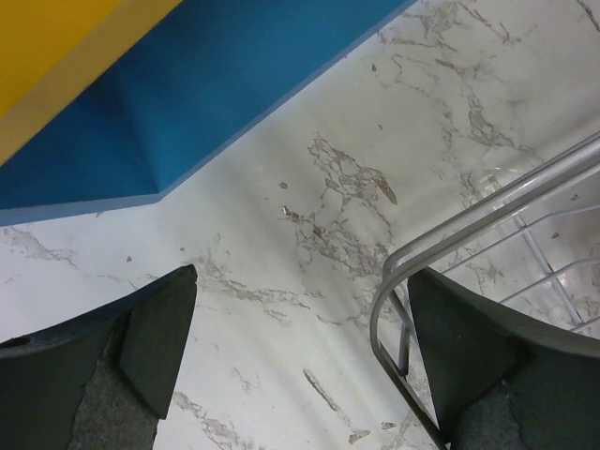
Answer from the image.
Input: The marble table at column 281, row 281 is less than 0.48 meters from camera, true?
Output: Yes.
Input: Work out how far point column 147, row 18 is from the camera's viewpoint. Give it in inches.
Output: 3.4 inches.
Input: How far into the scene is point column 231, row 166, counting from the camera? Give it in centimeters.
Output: 22.7 centimeters.
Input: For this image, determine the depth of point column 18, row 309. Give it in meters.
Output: 0.266 meters.
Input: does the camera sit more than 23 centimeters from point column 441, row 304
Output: No.
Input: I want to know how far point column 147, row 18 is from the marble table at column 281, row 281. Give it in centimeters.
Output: 17.1 centimeters.
